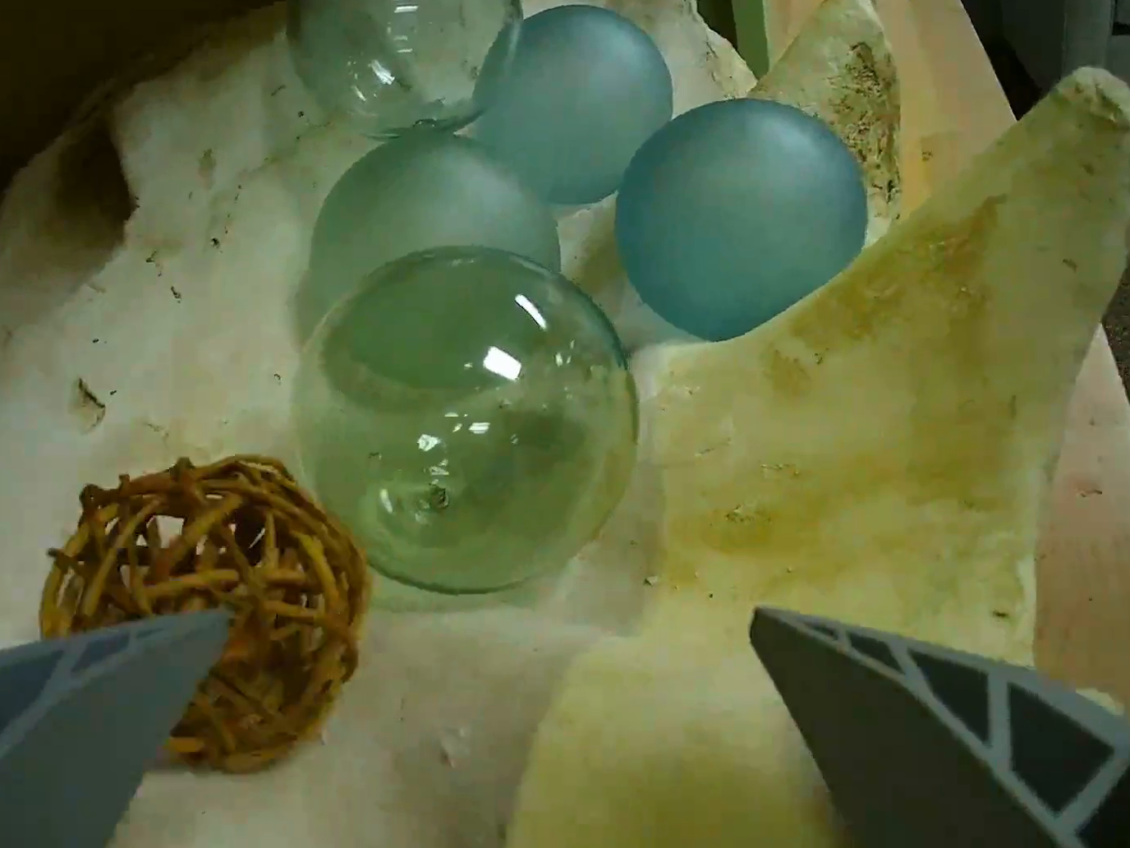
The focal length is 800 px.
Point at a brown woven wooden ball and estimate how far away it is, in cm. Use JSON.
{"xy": [232, 536], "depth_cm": 18.8}
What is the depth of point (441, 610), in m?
0.24
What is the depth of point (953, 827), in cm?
6.8
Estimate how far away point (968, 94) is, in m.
0.55
